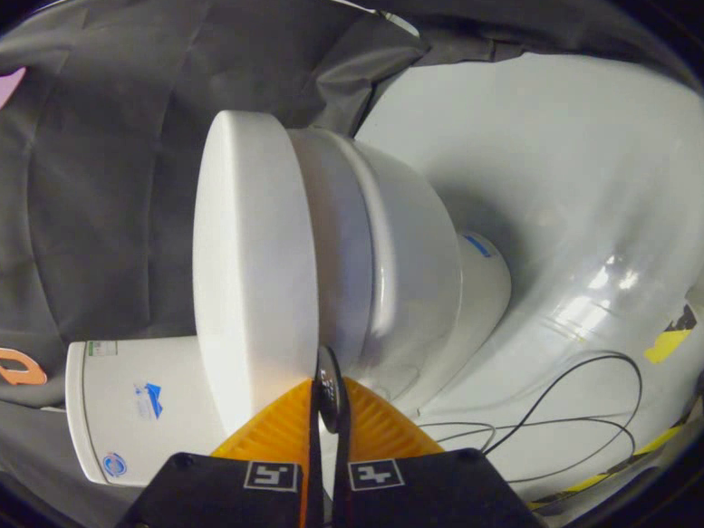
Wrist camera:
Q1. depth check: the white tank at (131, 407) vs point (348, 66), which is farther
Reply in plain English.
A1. Comparing how far the white tank at (131, 407) and point (348, 66) are from the camera, the farther is point (348, 66).

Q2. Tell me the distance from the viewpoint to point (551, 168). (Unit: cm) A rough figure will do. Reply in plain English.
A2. Seen from the camera, point (551, 168) lies at a depth of 27 centimetres.

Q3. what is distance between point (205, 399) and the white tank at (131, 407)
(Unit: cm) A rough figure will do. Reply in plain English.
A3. As the crow flies, point (205, 399) to the white tank at (131, 407) is 15 centimetres.

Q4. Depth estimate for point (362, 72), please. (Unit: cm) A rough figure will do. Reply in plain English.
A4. The depth of point (362, 72) is 59 centimetres.

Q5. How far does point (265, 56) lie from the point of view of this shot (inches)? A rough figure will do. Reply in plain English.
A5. Along the camera's viewing axis, point (265, 56) is 21 inches out.

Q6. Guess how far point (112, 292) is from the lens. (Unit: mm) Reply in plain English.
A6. Point (112, 292) sits 741 millimetres from the camera.

